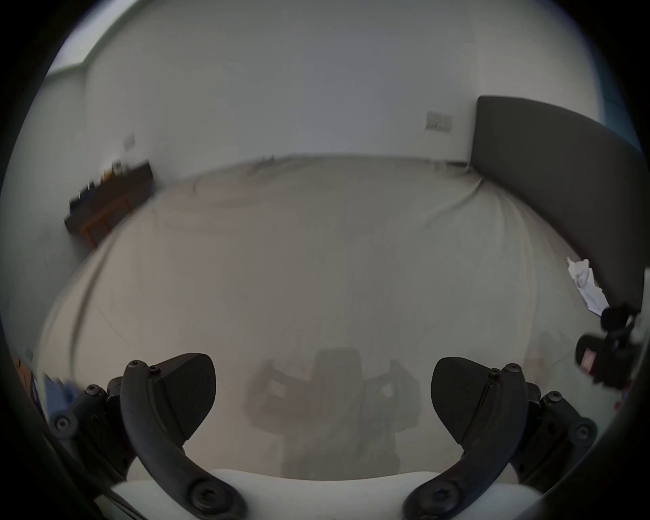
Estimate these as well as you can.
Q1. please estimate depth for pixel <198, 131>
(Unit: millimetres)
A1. Roughly 851 mm.

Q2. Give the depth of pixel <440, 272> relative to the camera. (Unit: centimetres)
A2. The camera is 26.8 cm from pixel <440, 272>.

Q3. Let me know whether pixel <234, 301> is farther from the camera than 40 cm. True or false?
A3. False

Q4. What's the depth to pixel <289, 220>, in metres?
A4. Somewhere near 0.402 m.

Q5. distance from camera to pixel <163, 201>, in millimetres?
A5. Approximately 649 mm.

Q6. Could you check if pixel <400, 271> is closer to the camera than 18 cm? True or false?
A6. False

